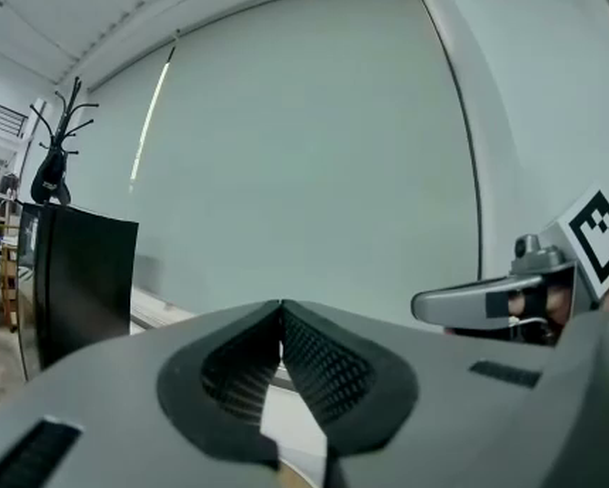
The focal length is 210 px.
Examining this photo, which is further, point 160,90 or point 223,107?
point 160,90

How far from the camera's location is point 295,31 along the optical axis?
2.626 ft

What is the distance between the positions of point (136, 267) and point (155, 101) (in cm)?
113.1

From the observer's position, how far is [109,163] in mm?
1154

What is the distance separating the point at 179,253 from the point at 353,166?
2.891ft

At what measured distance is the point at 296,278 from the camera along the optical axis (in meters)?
0.80

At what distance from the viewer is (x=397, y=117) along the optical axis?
0.71 m

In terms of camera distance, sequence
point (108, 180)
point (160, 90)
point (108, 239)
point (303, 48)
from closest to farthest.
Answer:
point (108, 239) → point (303, 48) → point (160, 90) → point (108, 180)

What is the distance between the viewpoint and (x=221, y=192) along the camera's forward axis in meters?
0.89

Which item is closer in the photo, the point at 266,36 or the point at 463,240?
the point at 463,240

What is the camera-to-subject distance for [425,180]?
2.272 ft

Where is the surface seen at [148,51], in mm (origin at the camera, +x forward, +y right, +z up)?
(1123, -1417, 1685)

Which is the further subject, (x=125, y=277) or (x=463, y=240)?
(x=125, y=277)

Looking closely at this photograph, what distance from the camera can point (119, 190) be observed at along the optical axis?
109.6 centimetres

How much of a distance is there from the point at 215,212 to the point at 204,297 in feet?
1.27

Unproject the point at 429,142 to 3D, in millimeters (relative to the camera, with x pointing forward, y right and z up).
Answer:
(682, 477, 354)

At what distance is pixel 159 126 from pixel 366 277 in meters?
1.42

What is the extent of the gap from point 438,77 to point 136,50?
7.946ft

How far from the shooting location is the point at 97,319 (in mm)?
599

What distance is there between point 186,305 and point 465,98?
1.53 m

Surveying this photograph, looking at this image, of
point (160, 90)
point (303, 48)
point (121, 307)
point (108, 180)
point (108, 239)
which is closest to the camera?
point (108, 239)

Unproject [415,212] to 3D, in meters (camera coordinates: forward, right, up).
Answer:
(0.704, 0.388, 0.099)

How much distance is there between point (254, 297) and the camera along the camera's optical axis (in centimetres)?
84.4
